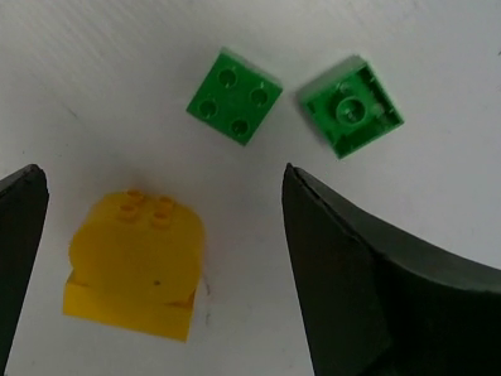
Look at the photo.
Query: In the real world, how wide is the yellow lego at <138, 246>?
A: 0.8 cm
B: 3.1 cm
C: 6.2 cm
D: 1.6 cm
Result: C: 6.2 cm
Query: How far does the camera sit from the yellow lego at <138, 246>?
A: 22.9 cm
B: 14.1 cm
Result: A: 22.9 cm
